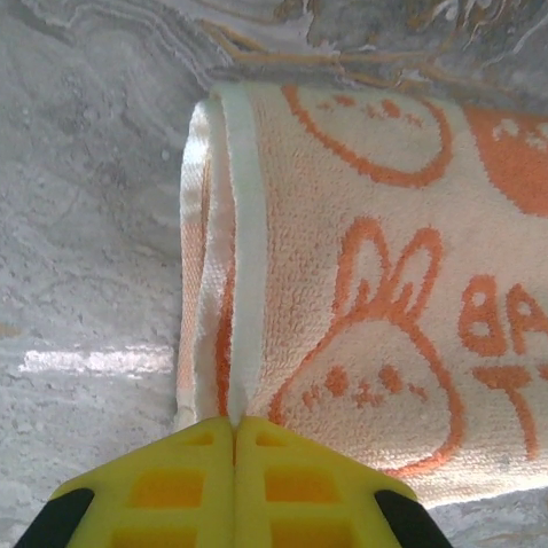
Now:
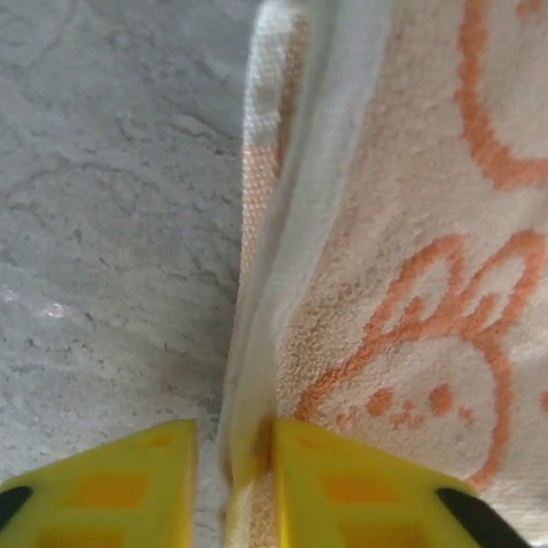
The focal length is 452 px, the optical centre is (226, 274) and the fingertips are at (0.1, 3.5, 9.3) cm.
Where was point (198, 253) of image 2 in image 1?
[155, 325]
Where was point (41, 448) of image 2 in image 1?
[54, 459]
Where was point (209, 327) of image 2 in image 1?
[164, 371]
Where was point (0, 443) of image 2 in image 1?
[27, 456]
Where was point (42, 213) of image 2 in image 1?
[58, 306]
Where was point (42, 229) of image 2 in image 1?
[58, 315]
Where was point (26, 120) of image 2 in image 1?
[50, 254]
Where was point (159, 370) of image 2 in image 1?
[133, 401]
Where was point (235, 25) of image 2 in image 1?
[168, 197]
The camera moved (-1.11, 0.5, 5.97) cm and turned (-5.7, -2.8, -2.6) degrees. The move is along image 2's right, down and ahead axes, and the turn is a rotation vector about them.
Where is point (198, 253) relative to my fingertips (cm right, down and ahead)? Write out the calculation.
Same point in image 1: (155, 325)
Lens distortion: small
Without the rotation = (155, 325) rotated by (5.7, 2.8, 2.6) degrees = (177, 277)
Disparity in y = 277 - 253 = 24 px
Pixels from centre = 277 - 274 = 3 px
Depth = (focal length * move down - pixels from centre * move ahead) / disparity = (452 * 0.5 - 3 * 5.97) / 24 = (226 - 17.91) / 24 = 208.09 / 24 = 8.7 cm
Right of the camera = (x - centre x) * depth / focal length = (198 - 226) * 8.7 / 452 = -0.5 cm
Down from the camera = (y - centre y) * depth / focal length = (253 - 274) * 8.7 / 452 = -0.4 cm
Offset = (right, down, depth) - fingertips = (-0.5, -0.4, 8.7) - (0.1, 3.5, 9.3) = (-0.6, -3.9, -0.6) cm
If I closed now, would that point be between the fingertips? no
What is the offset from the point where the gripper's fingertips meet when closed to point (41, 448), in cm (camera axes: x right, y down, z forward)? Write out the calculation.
Same point in image 1: (54, 459)
Lens distortion: small
Without the rotation = (54, 459) rotated by (5.7, 2.8, 2.6) degrees = (77, 399)
Disparity in y = 399 - 448 = -49 px
Pixels from centre = 399 - 274 = 125 px
Depth = (focal length * move down - pixels from centre * move ahead) / disparity = (452 * 0.5 - 125 * 5.97) / (-49) = (226 - 746.25) / (-49) = -520.25 / (-49) = 10.6 cm
Right of the camera = (x - centre x) * depth / focal length = (41 - 226) * 10.6 / 452 = -4.3 cm
Down from the camera = (y - centre y) * depth / focal length = (448 - 274) * 10.6 / 452 = 4.1 cm
Offset = (right, down, depth) - fingertips = (-4.3, 4.1, 10.6) - (0.1, 3.5, 9.3) = (-4.4, 0.6, 1.3) cm
If I closed now, would that point be between the fingertips? maybe
